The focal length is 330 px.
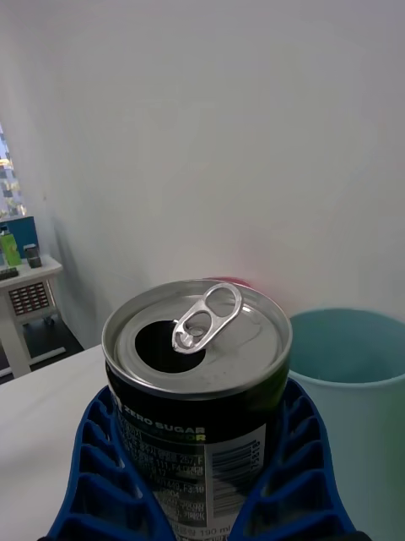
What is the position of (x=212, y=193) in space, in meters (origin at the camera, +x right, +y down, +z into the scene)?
(0.025, -0.152, 0.639)

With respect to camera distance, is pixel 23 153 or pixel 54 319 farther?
pixel 54 319

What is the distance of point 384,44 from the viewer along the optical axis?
0.336 metres

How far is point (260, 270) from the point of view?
23.12 inches

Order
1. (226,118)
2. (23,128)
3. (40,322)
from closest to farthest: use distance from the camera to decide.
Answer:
(226,118) → (23,128) → (40,322)

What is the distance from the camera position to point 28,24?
1340 millimetres

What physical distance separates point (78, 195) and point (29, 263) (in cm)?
42.0

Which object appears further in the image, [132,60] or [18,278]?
[18,278]

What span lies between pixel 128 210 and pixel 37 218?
1694 millimetres

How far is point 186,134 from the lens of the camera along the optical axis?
25.80 inches

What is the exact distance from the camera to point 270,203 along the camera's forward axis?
522 mm

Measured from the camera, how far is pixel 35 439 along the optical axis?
1.982 ft

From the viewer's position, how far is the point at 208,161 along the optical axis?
2.039 feet

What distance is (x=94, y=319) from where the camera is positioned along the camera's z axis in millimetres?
1814

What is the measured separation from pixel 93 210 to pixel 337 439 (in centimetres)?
120.1

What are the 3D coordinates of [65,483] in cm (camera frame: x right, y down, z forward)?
(-20.4, 32.2, 50.1)

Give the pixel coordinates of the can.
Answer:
(195,397)

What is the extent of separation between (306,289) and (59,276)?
7.180 ft
